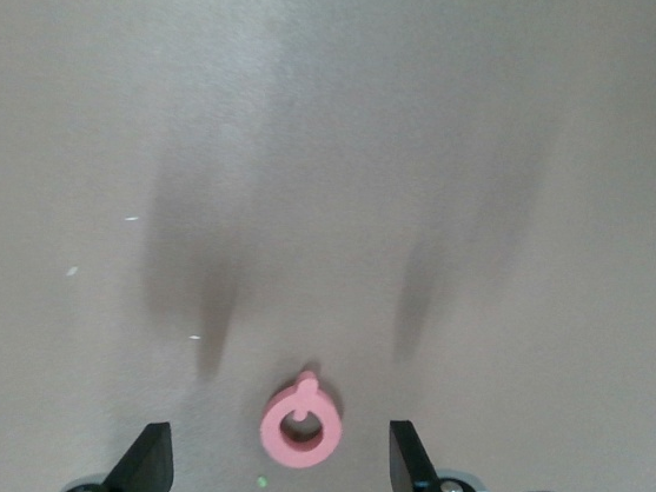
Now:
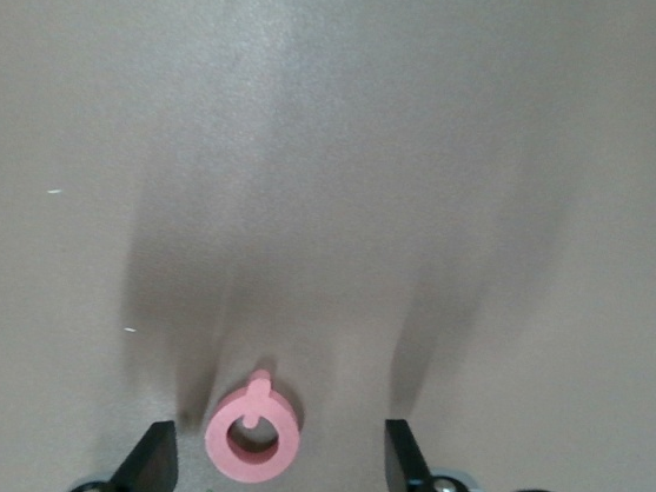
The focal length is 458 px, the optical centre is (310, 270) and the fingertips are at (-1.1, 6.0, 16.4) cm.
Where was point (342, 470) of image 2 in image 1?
[375, 456]
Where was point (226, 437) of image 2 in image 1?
[278, 428]
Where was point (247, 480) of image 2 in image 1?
[295, 466]
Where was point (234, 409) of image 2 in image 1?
[286, 405]
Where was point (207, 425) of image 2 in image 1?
[263, 418]
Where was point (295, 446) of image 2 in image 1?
[337, 436]
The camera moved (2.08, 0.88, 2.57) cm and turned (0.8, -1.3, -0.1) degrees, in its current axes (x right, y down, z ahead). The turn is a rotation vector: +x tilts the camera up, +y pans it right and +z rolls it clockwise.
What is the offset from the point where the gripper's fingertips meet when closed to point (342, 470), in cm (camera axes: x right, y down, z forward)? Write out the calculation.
Same point in image 1: (375, 456)
Lens distortion: small
With the camera's turn undone = (375, 456) rotated by (-0.8, 1.3, 0.1) degrees = (386, 464)
Parallax in x = 386 - 342 = 44 px
Pixels from centre = 386 - 310 = 76 px
Depth = (focal length · move right - pixels from centre · move ahead) / parallax = (458 · 2.08 - 76 · 2.57) / 44 = (952.64 - 195.32) / 44 = 757.32 / 44 = 17.2 cm
Right of the camera = (x - centre x) · depth / focal length = (342 - 310) · 17.2 / 458 = 1.2 cm
Down from the camera = (y - centre y) · depth / focal length = (470 - 270) · 17.2 / 458 = 7.5 cm
From the fingertips = (right, down, depth) - fingertips = (1.2, 7.5, 17.2) - (-1.1, 6.0, 16.4) = (2.3, 1.5, 0.8) cm
Between the fingers? maybe
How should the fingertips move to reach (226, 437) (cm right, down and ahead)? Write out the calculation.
Same point in image 1: (278, 428)
Lens distortion: small
With the camera's turn undone = (278, 428) rotated by (-0.8, 1.3, 0.1) degrees = (288, 435)
Parallax in x = 288 - 226 = 62 px
Pixels from centre = 288 - 310 = -22 px
Depth = (focal length · move right - pixels from centre · move ahead) / parallax = (458 · 2.08 - (-22) · 2.57) / 62 = (952.64 - (-56.54)) / 62 = 1009.18 / 62 = 16.3 cm
Right of the camera = (x - centre x) · depth / focal length = (226 - 310) · 16.3 / 458 = -3.0 cm
Down from the camera = (y - centre y) · depth / focal length = (437 - 270) · 16.3 / 458 = 5.9 cm
From the fingertips = (right, down, depth) - fingertips = (-3.0, 5.9, 16.3) - (-1.1, 6.0, 16.4) = (-1.9, -0.1, -0.1) cm
Between the fingers? yes
